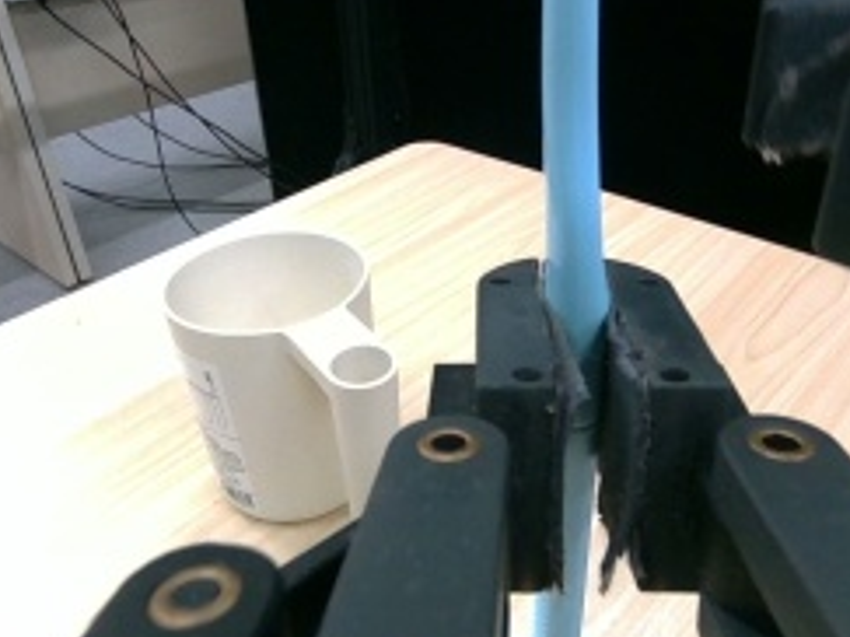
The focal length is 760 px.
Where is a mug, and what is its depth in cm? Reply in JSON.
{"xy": [288, 362], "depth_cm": 25.7}
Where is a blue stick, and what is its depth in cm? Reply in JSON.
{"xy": [575, 288], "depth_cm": 9.2}
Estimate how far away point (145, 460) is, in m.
0.335
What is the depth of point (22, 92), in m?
1.348
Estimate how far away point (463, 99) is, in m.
1.358
